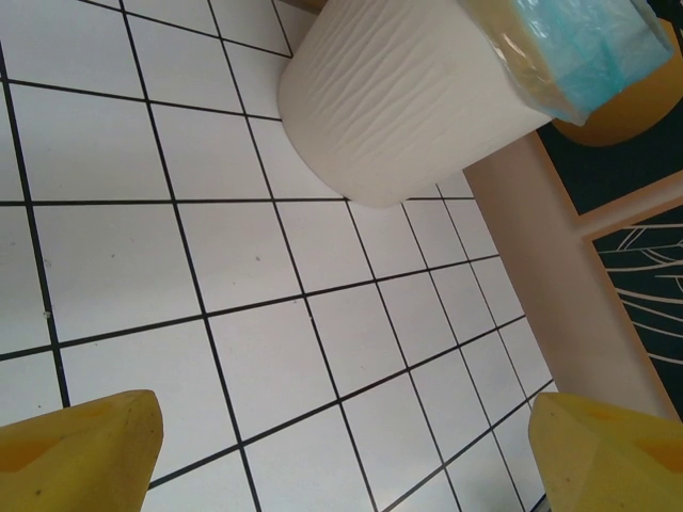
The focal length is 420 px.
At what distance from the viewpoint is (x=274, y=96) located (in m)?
0.479

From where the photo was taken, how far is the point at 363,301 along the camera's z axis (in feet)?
1.451

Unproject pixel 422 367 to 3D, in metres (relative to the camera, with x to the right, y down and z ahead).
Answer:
(0.090, 0.118, 0.458)

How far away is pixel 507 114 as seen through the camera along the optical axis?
1.142 ft

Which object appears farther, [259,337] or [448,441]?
[448,441]

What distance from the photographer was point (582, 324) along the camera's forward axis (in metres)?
0.648

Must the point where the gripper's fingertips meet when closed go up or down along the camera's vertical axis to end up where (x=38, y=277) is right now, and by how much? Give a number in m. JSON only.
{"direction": "up", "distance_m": 0.022}

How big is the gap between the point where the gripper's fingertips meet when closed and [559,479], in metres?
0.045

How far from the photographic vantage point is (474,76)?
12.74 inches

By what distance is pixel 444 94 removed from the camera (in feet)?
1.127

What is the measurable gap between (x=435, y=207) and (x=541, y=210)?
20.3 cm

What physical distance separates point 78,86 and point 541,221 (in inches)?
25.21

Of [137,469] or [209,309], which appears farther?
[209,309]

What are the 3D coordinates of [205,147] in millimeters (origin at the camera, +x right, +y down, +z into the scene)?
(-125, -103, 392)

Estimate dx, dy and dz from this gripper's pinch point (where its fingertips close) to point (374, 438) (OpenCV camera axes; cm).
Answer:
(3.0, 13.0, 29.0)

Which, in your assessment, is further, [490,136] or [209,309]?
[490,136]

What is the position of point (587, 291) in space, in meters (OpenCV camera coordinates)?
(0.379, 0.051, 0.639)

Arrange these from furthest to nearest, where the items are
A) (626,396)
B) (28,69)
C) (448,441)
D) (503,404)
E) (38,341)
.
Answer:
(626,396), (503,404), (448,441), (28,69), (38,341)

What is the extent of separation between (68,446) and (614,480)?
87 millimetres

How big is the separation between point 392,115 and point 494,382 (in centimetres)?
35.4

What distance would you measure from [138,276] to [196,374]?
0.084 m

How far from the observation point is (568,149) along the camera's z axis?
642mm

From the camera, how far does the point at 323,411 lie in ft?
1.190

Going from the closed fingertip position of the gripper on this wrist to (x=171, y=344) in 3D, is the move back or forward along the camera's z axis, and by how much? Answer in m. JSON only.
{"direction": "forward", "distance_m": 0.212}

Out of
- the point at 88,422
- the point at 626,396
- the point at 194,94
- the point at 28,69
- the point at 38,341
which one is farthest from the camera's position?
the point at 626,396

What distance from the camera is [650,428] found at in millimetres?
72

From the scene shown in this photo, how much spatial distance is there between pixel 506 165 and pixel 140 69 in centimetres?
56.9
